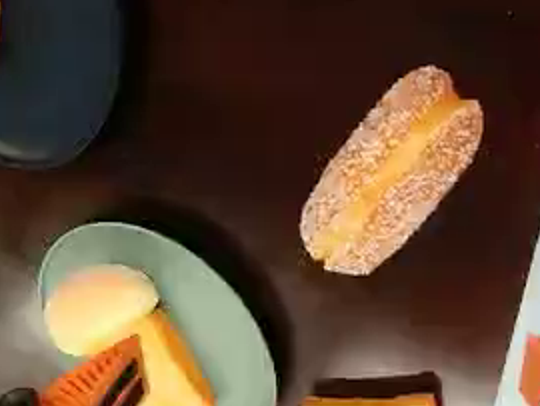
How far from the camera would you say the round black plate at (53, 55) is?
38.5 cm
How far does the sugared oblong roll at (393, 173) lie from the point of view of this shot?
24.1 cm
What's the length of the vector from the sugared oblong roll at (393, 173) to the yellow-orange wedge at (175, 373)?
28.6 cm
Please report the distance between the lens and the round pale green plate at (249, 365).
40.1 cm
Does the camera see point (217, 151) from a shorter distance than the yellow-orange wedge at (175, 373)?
Yes
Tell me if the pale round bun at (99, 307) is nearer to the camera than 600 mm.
Yes
